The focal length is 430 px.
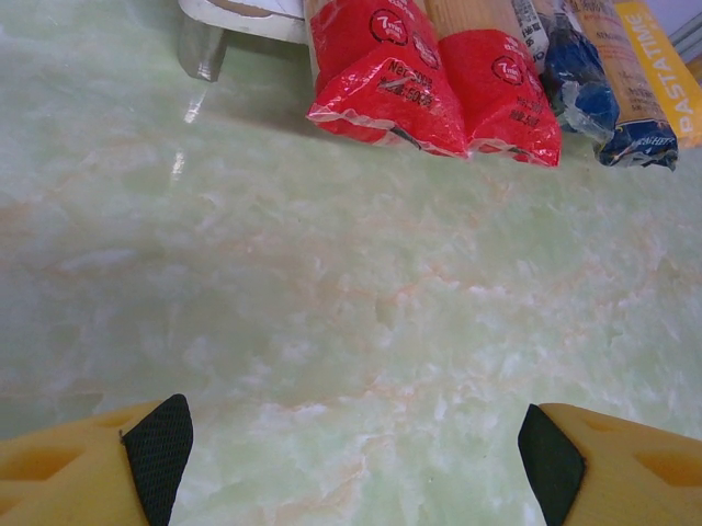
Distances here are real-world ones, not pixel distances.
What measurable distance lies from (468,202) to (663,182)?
1.178 feet

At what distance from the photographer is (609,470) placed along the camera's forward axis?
0.065 metres

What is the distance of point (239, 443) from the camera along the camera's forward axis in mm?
197

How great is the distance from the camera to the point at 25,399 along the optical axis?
0.167 metres

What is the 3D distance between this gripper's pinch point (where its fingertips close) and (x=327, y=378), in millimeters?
138

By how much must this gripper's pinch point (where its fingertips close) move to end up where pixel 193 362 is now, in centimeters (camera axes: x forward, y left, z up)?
(10.5, 7.5, -1.7)

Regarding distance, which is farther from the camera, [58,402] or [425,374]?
[425,374]

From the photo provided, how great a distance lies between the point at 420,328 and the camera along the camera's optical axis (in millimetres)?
271

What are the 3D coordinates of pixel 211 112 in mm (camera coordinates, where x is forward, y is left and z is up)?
(256, 83, 90)

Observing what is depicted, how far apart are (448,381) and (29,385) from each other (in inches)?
8.33

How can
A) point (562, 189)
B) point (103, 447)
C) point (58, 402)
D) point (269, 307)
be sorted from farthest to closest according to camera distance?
point (562, 189)
point (269, 307)
point (58, 402)
point (103, 447)

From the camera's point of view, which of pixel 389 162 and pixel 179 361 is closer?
pixel 179 361

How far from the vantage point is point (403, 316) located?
0.877ft

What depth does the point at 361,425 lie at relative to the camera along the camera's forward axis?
228mm

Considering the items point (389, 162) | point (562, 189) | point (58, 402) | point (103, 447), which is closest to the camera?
point (103, 447)

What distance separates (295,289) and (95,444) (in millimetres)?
171

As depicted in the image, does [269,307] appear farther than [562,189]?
No

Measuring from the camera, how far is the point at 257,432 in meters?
0.202

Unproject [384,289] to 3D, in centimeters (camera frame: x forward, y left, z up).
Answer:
(26.8, -2.1, -1.7)

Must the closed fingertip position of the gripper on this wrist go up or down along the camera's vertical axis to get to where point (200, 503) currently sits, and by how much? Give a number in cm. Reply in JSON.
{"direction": "down", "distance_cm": 7.2}

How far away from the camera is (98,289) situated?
0.633 ft

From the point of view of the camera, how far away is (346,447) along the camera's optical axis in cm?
22.0

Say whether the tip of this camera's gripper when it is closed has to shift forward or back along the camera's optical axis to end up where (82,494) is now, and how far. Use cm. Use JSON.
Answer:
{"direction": "back", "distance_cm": 3.4}

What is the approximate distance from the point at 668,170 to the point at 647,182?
76 mm

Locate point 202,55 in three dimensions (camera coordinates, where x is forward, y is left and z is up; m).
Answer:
(0.246, 0.086, 0.119)

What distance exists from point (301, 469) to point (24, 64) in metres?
0.244

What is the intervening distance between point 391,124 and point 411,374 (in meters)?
0.142
